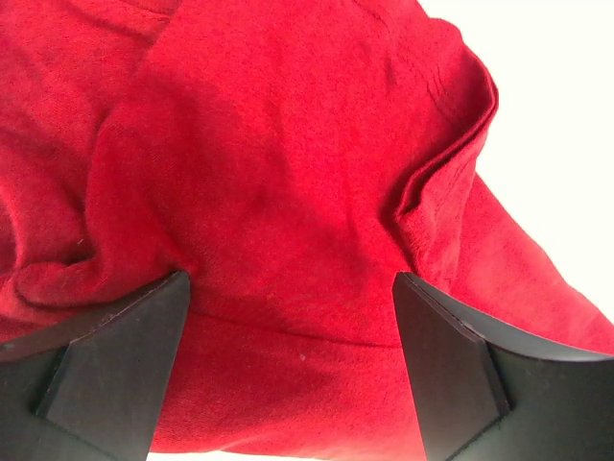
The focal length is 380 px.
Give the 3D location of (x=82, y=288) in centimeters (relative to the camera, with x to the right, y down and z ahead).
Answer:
(-7.3, 1.7, 12.0)

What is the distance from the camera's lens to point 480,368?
7.5 centimetres

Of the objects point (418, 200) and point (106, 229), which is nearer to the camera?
point (106, 229)

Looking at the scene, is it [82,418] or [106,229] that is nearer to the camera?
[82,418]

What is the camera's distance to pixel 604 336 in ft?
0.780

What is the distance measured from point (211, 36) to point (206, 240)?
71 mm

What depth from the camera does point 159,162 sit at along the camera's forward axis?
0.133 meters

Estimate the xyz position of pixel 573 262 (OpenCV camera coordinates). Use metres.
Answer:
(0.177, 0.017, 0.242)

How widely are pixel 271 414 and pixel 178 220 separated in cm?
9.0

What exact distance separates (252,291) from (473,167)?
115 millimetres

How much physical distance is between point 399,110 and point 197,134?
0.087 meters

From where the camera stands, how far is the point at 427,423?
0.356ft

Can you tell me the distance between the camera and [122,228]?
0.126 metres

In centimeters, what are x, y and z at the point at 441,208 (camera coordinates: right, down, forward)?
(6.3, -1.3, 16.9)

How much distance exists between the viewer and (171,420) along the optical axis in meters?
0.140

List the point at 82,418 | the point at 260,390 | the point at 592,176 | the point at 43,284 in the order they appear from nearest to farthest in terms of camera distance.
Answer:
the point at 82,418
the point at 43,284
the point at 260,390
the point at 592,176

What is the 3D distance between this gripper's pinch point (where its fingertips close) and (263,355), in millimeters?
36

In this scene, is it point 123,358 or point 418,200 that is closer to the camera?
point 123,358

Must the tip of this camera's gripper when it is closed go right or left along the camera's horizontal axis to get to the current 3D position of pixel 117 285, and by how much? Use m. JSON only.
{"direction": "left", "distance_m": 0.057}

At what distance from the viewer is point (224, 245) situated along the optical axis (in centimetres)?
14.2

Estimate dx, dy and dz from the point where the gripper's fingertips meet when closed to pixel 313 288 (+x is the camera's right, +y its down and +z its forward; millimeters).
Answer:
(9, 5, 9)

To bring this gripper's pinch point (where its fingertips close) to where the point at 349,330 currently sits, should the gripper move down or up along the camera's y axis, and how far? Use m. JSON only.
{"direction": "down", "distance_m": 0.025}

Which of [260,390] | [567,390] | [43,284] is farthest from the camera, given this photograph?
[260,390]

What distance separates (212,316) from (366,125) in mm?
102

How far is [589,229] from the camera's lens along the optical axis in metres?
0.237

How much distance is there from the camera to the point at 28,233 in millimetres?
119

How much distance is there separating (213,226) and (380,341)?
0.092 meters
